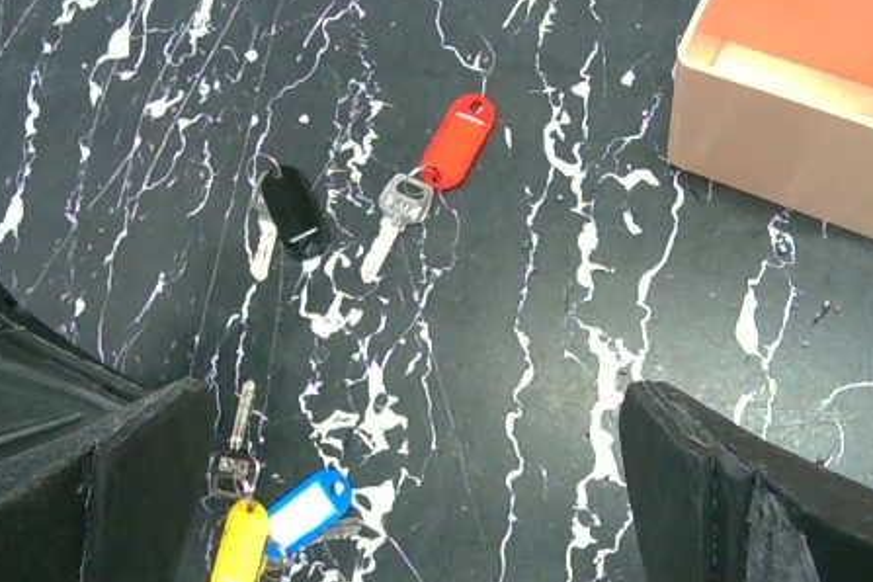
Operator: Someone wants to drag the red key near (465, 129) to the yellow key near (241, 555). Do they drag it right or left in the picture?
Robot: left
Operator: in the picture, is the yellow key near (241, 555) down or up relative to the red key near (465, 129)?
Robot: down
